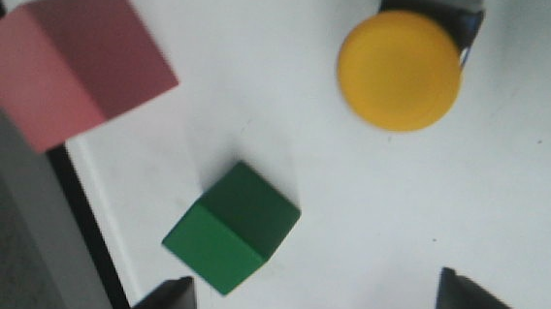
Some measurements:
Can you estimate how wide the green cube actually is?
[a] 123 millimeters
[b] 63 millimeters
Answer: b
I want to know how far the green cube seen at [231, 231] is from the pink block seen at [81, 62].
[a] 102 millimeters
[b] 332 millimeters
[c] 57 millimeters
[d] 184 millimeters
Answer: a
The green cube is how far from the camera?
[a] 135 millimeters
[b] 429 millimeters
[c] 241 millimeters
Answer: c
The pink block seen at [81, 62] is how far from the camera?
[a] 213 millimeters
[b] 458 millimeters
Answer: a
